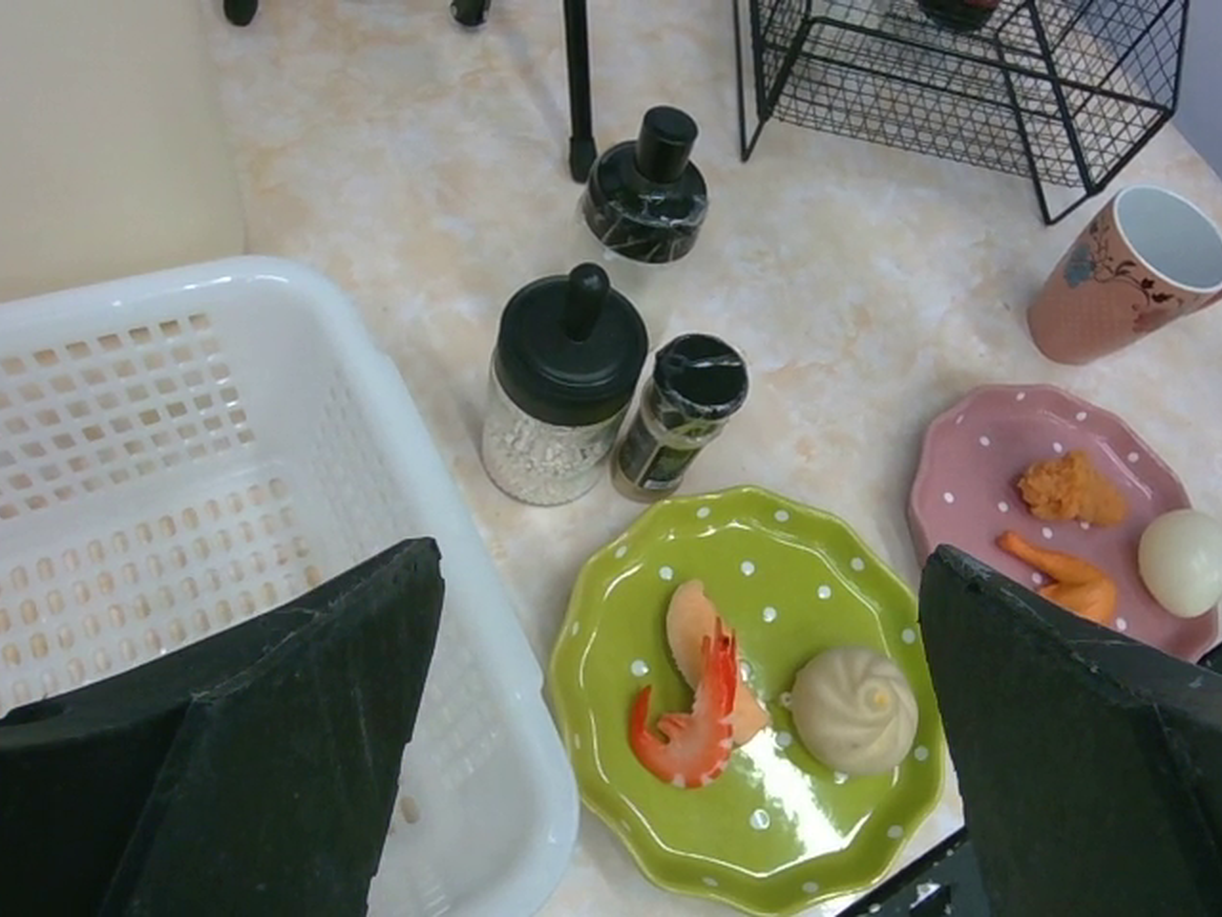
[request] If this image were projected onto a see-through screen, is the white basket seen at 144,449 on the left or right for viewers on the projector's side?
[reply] left
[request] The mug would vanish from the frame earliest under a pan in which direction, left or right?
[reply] left
